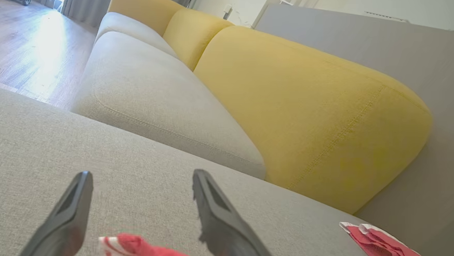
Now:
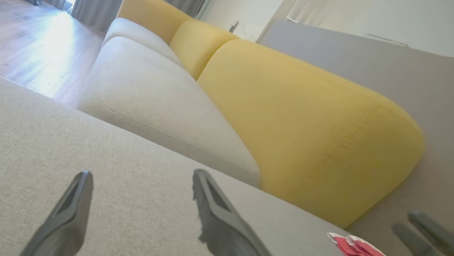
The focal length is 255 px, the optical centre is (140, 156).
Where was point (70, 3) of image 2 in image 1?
[59, 1]
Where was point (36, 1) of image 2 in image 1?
[24, 1]
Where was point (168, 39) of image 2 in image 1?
[161, 31]
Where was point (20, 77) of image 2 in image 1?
[13, 80]
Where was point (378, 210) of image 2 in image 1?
[388, 193]
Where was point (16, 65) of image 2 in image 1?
[8, 68]
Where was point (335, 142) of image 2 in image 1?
[340, 126]
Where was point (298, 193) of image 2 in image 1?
[305, 181]
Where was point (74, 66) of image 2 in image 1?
[68, 65]
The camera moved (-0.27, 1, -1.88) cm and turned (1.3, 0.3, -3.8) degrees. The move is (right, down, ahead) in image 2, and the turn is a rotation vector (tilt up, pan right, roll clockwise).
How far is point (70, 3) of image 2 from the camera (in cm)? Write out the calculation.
In image 1: (59, 1)
Lens distortion: small
Corrected for the turn = (59, 1) rotated by (-1.3, -0.3, 3.8) degrees = (69, 4)
Shift in x = 69 − 70 = -1 px, too small to triangulate
Depth ≈ 324.6 cm
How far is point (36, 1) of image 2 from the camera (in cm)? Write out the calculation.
In image 1: (24, 1)
Lens distortion: small
Corrected for the turn = (24, 1) rotated by (-1.3, -0.3, 3.8) degrees = (34, 1)
Shift in x = 34 − 36 = -2 px, too small to triangulate
Depth ≈ 276.2 cm
